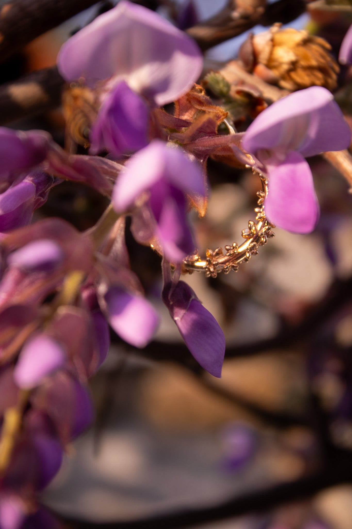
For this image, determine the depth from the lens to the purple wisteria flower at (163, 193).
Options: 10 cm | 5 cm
10 cm
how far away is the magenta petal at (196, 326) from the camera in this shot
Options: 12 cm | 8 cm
12 cm
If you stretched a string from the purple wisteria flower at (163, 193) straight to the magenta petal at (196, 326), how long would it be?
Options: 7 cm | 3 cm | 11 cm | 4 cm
3 cm
